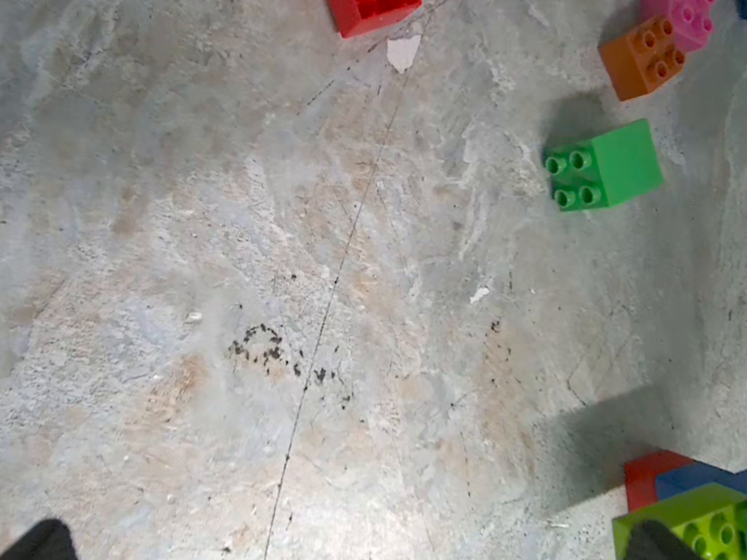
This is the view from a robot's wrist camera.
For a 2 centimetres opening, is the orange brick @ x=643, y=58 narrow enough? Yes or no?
No
